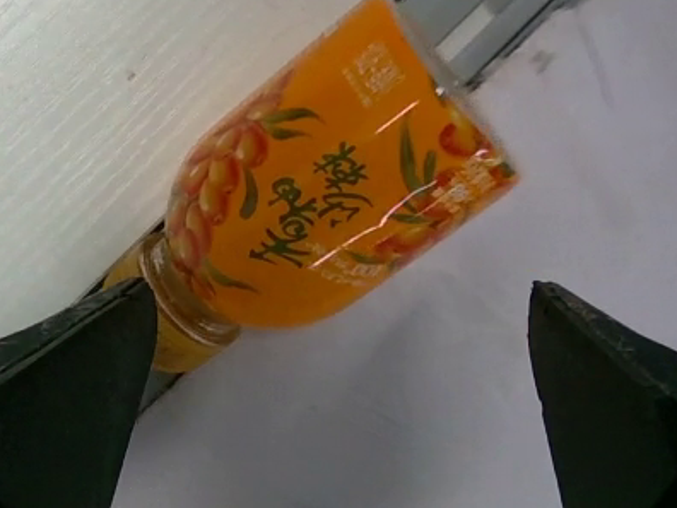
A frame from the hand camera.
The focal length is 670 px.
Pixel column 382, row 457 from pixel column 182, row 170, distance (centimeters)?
13 cm
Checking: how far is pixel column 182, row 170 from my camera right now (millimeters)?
177 mm
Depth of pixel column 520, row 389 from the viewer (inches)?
10 in
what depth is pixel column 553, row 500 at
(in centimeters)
28 cm
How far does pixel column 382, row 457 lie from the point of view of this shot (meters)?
0.24 m
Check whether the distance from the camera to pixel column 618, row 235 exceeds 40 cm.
No
